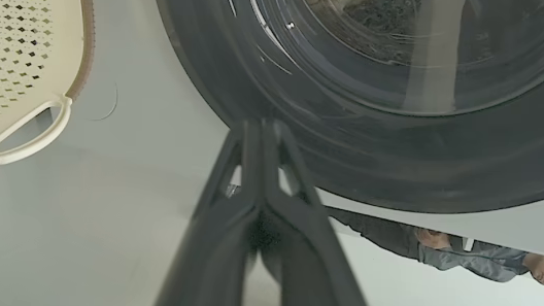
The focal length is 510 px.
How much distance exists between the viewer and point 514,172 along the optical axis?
0.457 meters

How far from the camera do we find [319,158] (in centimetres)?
51.1

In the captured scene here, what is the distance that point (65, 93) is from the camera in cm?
49.4

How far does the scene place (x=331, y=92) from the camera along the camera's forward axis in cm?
49.6

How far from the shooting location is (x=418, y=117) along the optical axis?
480 mm

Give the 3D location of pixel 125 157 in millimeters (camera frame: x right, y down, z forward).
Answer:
(-180, 6, 626)

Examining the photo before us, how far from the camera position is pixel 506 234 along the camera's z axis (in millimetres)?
544

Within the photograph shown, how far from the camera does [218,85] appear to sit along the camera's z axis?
0.490m

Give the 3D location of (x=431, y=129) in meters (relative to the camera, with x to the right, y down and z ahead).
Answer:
(0.149, -0.022, 0.481)

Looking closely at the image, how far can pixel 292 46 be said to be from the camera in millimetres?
494

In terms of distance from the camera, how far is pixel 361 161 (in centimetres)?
50.7

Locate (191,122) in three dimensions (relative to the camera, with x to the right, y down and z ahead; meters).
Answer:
(-0.090, -0.034, 0.568)
